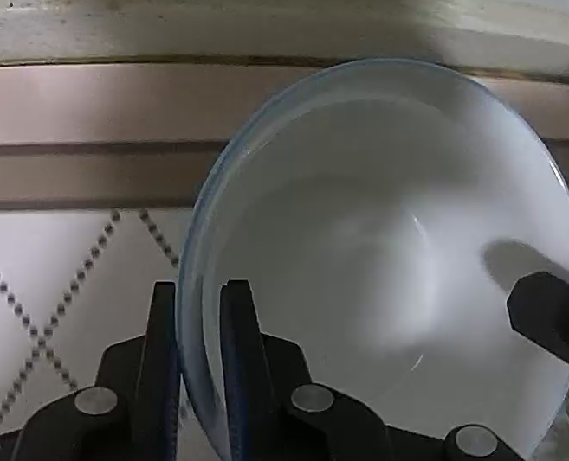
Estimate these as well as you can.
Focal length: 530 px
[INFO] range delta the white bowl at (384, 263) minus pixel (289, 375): 8 cm
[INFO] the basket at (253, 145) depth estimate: can't see any basket
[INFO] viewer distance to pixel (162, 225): 19 cm
